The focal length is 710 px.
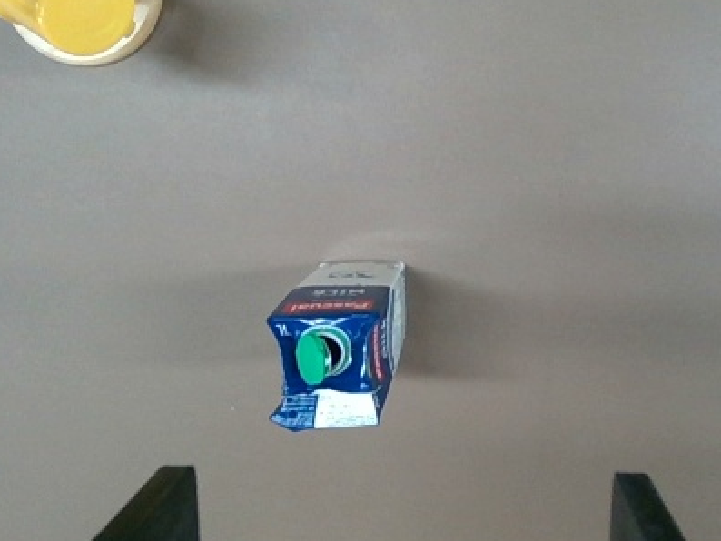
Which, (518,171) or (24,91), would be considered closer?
(518,171)

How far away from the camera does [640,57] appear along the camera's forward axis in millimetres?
568

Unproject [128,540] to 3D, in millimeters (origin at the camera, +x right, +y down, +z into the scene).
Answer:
(-39, 45, 126)

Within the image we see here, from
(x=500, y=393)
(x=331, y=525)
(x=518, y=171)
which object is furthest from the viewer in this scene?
(x=331, y=525)

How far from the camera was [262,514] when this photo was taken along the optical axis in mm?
690

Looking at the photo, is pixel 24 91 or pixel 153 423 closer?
pixel 24 91

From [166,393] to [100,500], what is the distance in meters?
0.127

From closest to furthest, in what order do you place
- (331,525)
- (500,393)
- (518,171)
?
1. (518,171)
2. (500,393)
3. (331,525)

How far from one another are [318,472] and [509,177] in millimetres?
327

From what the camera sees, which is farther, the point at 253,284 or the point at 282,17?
the point at 253,284

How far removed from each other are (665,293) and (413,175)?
0.249 meters

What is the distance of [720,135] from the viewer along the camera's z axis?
1.874 feet

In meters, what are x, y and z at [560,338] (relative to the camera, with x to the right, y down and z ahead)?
(0.180, 0.061, 0.621)

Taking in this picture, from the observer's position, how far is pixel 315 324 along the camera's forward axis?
0.441 meters

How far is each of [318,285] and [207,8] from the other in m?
0.265

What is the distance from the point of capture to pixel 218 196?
0.637 m

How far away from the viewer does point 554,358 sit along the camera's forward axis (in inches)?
24.61

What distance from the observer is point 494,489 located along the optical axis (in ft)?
2.152

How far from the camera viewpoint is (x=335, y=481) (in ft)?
2.215

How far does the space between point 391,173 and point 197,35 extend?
0.662ft

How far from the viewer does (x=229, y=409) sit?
0.673 metres

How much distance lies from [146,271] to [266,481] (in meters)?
0.225

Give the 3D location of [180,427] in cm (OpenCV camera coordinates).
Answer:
(-16.4, 14.5, 68.2)
